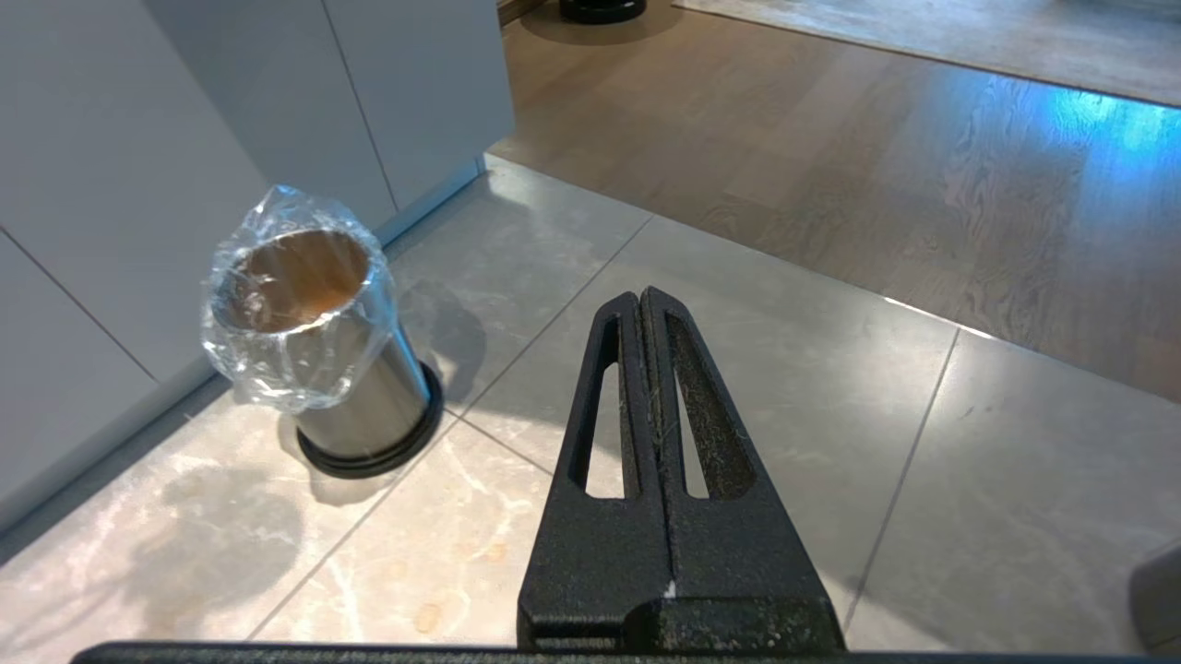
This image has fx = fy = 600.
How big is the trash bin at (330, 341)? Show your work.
Actual size ≈ 37.7 cm
Edges: (229, 240), (428, 439)
Size in the image = √((428 − 229)² + (439 − 240)²) = 281 px
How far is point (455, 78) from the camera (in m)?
1.074
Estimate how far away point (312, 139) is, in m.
0.901
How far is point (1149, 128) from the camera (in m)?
1.329
